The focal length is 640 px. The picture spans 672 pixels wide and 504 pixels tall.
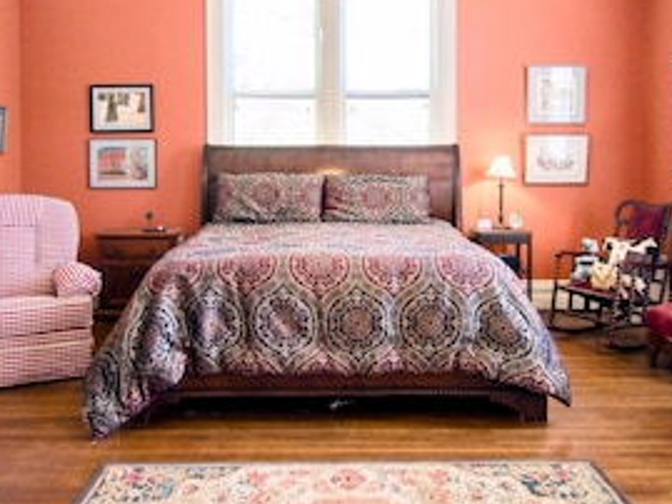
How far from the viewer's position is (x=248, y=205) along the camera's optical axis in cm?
496

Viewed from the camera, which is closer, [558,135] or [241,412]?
[241,412]

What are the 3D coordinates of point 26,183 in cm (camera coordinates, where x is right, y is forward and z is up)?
(-264, 540, 61)

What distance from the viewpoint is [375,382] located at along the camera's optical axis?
342 cm

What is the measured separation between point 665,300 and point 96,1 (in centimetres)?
510

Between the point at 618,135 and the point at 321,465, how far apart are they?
13.3 feet

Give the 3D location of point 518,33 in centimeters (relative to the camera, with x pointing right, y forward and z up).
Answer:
(157, 530, 189)

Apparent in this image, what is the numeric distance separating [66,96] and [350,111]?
244cm

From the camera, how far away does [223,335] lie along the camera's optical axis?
334cm

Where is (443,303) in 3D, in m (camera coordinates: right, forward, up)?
(0.54, 3.33, -0.24)

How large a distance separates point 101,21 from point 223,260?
3.05m

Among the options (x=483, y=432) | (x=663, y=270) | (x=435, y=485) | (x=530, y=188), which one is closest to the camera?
(x=435, y=485)

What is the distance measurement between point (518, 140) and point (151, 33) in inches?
129

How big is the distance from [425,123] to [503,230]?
1144mm

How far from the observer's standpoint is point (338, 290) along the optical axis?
3342 millimetres

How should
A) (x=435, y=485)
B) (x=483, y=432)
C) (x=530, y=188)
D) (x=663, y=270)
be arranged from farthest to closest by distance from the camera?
(x=530, y=188)
(x=663, y=270)
(x=483, y=432)
(x=435, y=485)

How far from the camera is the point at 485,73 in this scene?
5358 mm

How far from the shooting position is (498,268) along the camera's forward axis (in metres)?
3.44

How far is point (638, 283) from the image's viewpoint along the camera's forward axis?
15.0ft

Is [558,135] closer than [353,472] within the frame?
No

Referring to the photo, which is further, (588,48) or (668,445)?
(588,48)

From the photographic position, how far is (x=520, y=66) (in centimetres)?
535

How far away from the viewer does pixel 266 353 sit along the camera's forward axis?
131 inches
